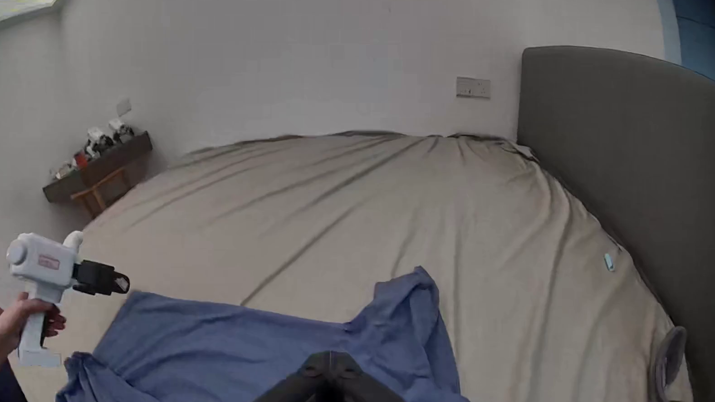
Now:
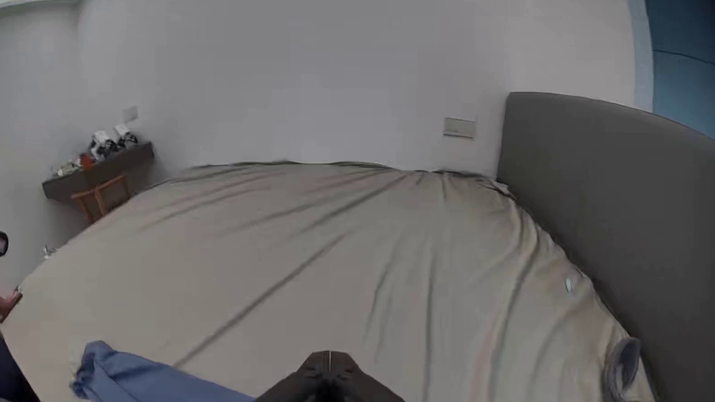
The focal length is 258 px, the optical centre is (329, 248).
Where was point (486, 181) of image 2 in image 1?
[506, 144]
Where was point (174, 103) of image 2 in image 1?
[166, 89]
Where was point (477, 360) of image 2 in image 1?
[515, 360]
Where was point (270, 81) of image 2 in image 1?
[263, 53]
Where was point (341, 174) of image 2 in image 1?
[347, 145]
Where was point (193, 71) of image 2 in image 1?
[181, 54]
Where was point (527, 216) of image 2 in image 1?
[555, 181]
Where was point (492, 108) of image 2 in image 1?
[508, 65]
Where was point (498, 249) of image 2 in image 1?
[529, 219]
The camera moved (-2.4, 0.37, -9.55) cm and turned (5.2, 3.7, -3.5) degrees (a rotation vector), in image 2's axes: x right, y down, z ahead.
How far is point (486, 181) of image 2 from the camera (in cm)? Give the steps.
Match in image 1: (506, 144)
Lens distortion: too large to triangulate
Depth ≈ 115.8 cm
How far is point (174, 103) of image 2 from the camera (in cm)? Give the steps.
Match in image 1: (166, 89)
Lens distortion: too large to triangulate
Depth ≈ 131.8 cm
